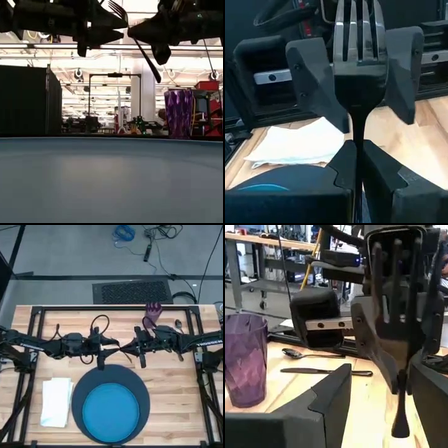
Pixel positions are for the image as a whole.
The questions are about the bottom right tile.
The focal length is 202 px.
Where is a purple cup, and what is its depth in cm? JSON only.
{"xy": [237, 359], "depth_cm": 32.2}
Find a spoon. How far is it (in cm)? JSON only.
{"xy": [291, 353], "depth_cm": 53.7}
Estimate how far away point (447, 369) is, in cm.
56.8
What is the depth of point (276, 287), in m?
2.930
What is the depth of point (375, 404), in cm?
42.5
